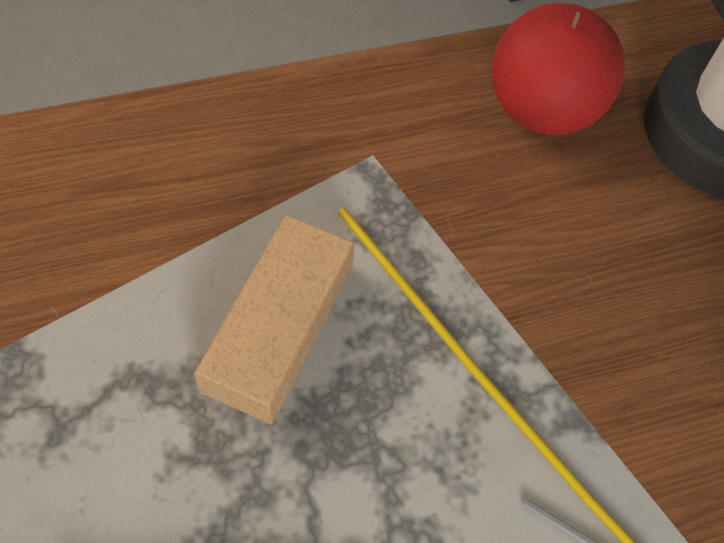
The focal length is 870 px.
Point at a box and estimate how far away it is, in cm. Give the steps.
Pixel: (275, 319)
Opposite edges: (230, 405), (319, 229)
Size in the image = √((319 - 230)² + (405 - 229)²) = 197 px
Physical size ≈ 10.8 cm
Depth = focal length · physical size / size in the image = 870 · 10.8 / 197 = 47.7 cm
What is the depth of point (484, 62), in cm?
59.0
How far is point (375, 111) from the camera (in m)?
0.565
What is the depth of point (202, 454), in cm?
45.1
